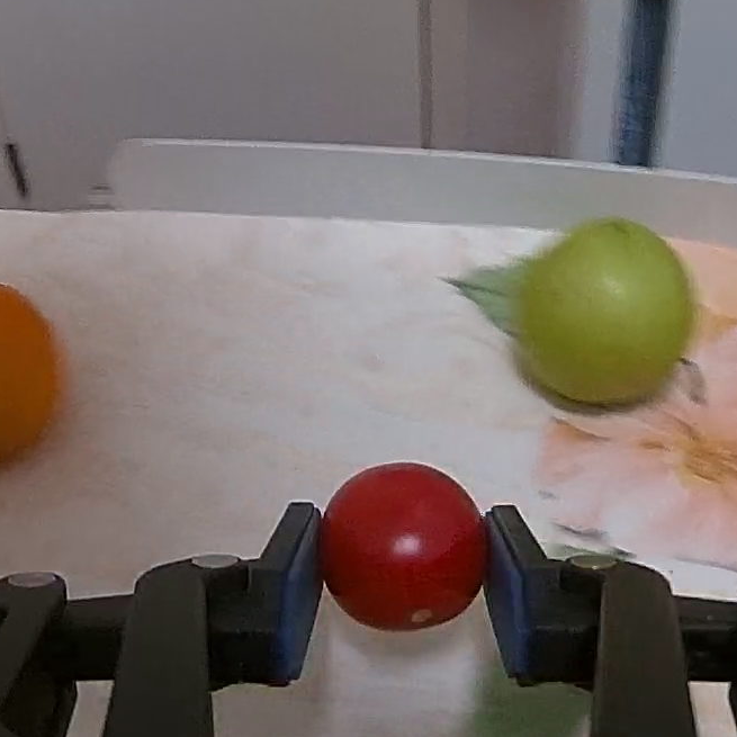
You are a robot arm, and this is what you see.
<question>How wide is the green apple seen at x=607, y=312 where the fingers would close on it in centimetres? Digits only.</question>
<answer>4.9</answer>
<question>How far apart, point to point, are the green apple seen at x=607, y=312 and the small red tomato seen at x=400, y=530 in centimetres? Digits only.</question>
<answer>11.3</answer>
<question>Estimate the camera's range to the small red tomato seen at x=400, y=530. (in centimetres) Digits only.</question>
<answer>12.7</answer>
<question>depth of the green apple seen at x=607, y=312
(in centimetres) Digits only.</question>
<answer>21.9</answer>
